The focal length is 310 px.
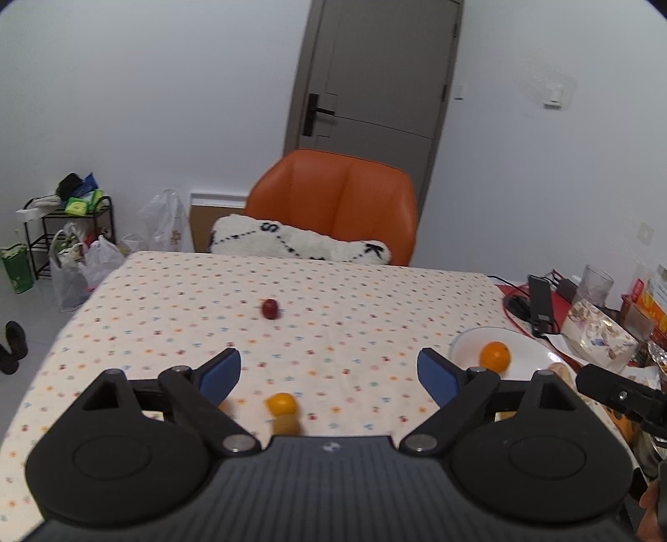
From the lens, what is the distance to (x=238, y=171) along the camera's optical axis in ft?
5.068

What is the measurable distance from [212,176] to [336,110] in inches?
29.44

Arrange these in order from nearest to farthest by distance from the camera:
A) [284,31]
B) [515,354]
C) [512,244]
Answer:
[515,354] → [512,244] → [284,31]

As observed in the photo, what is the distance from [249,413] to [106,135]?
179.7 cm

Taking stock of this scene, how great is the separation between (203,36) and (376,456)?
1808 mm

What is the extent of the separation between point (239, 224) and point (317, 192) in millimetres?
230

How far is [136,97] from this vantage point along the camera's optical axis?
3.955 feet

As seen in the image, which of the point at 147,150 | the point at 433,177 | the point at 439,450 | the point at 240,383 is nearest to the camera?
the point at 439,450

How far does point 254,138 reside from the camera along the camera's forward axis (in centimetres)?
147.7

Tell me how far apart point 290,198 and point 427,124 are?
1.194 meters

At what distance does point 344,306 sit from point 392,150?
1455 millimetres

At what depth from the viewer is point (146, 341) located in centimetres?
29.3

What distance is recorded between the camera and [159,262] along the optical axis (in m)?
0.442

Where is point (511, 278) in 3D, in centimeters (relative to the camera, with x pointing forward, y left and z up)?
(109.8, -72.3, 0.3)

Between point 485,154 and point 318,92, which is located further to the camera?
point 318,92

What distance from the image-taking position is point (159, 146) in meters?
1.375

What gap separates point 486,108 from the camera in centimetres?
120.4

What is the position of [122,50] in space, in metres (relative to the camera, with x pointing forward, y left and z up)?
(1.039, 1.131, 1.239)

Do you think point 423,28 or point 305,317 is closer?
point 305,317

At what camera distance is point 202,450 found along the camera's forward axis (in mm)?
54

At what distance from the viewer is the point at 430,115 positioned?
155.1 centimetres

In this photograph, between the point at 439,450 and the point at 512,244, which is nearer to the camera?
the point at 439,450

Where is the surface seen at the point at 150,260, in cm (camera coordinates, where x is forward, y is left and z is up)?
(44.5, 29.4, 3.1)
